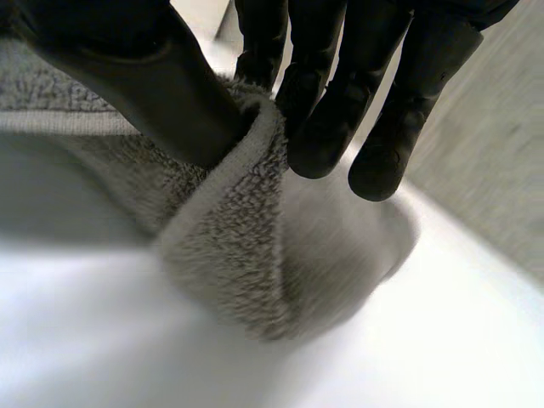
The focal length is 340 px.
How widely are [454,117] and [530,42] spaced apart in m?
0.126

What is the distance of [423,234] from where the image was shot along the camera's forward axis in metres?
0.390

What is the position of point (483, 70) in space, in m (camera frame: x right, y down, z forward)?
(0.313, -0.191, 0.485)

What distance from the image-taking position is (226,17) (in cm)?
81.6

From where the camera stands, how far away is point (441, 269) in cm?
33.1

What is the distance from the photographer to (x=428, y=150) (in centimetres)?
54.0

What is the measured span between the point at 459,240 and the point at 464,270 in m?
0.104

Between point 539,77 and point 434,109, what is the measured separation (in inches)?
5.18

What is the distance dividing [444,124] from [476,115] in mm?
44

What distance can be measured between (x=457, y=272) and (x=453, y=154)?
243 millimetres

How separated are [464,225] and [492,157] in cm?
10.8

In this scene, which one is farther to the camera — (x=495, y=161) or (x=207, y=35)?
(x=207, y=35)

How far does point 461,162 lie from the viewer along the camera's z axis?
51.0cm

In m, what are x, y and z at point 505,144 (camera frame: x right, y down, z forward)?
(0.337, -0.082, 0.473)

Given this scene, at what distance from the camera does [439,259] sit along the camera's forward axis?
1.145ft

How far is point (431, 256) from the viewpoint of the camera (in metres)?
0.344

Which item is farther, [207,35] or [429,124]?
[207,35]

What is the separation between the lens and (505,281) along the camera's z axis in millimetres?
405

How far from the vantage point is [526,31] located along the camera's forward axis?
450 millimetres

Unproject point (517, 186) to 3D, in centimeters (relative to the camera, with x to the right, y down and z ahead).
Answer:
(34.9, -2.1, 46.6)
